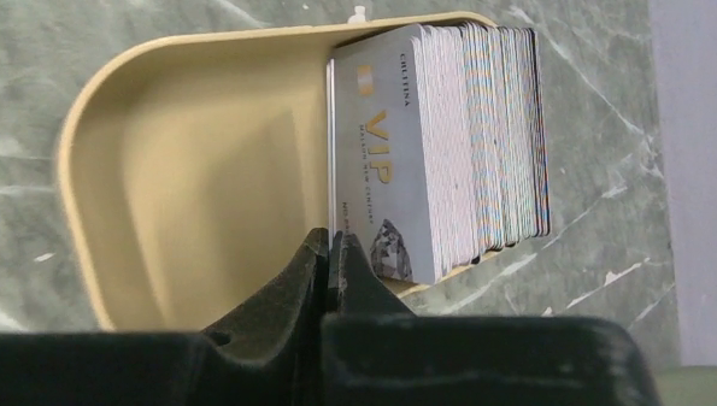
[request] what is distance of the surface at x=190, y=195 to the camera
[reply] It's roughly 187 mm from the lens.
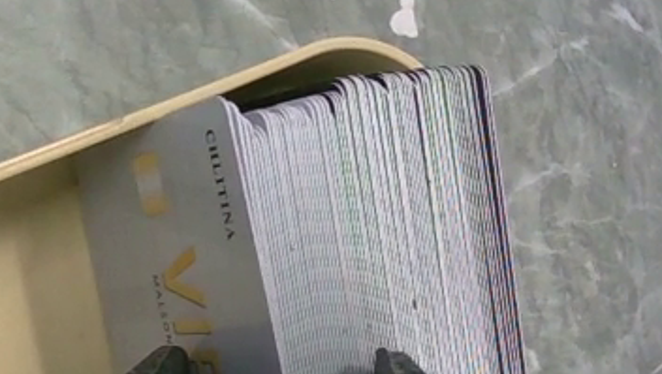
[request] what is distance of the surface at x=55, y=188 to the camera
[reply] It's roughly 171 mm from the lens.
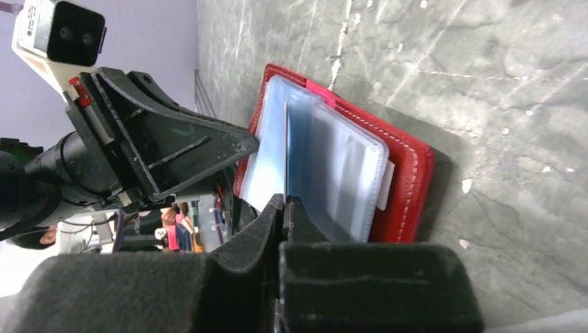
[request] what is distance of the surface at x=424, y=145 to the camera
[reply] It's roughly 96 mm from the lens.
